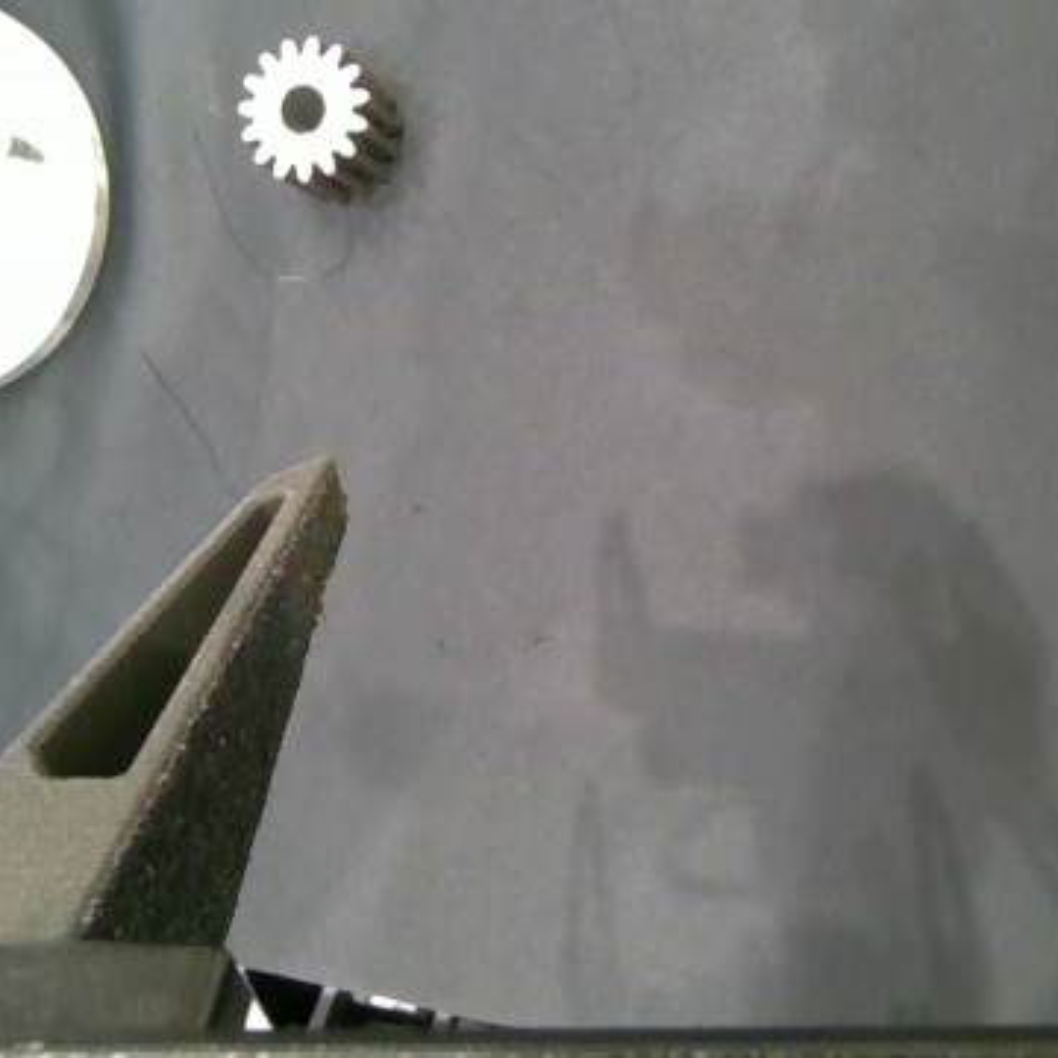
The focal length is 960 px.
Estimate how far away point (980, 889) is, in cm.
27.9
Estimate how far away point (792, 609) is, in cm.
28.6
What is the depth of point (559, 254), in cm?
29.4
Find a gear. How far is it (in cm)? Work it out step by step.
Pixel: (324, 130)
Opposite edges: (273, 174), (365, 75)
Apparent size = √((365 − 273)² + (174 − 75)²) = 135 px
Physical size ≈ 4.0 cm
Distance = focal length × physical size / apparent size = 960 × 4.0 / 135 = 28.4 cm
